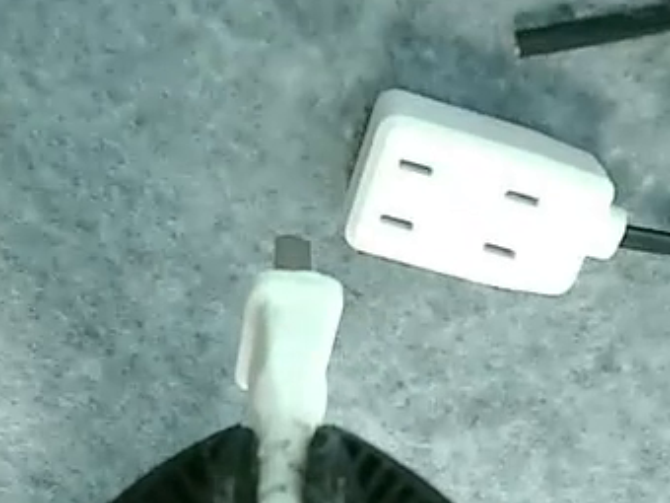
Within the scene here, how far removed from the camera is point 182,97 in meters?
0.186

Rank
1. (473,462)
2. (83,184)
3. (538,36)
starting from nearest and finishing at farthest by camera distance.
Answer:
(538,36) < (83,184) < (473,462)

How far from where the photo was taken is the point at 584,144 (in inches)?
7.31

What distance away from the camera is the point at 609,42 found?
0.175 meters

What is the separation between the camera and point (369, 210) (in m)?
0.173

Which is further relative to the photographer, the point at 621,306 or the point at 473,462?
the point at 473,462

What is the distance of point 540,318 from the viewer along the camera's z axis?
0.205 metres

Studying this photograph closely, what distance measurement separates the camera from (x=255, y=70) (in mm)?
183

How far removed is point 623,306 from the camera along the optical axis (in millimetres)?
202

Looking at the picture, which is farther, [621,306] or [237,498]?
[621,306]

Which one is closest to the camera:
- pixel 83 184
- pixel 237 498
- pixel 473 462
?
pixel 237 498

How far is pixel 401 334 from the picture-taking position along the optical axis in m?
0.209

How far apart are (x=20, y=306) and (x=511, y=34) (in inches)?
5.04

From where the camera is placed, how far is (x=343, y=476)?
0.117 m

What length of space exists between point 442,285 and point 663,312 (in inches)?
2.00

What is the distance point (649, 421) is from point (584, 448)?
0.057ft

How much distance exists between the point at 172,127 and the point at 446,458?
0.107 metres

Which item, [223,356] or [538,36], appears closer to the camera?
[538,36]

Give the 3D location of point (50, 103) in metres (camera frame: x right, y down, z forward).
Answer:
(-0.060, -0.031, 0.189)

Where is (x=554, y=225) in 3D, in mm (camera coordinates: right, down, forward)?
(43, -5, 173)

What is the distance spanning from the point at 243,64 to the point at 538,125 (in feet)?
0.203

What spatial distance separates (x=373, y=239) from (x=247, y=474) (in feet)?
0.228

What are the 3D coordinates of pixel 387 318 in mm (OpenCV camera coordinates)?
(12, 16, 208)
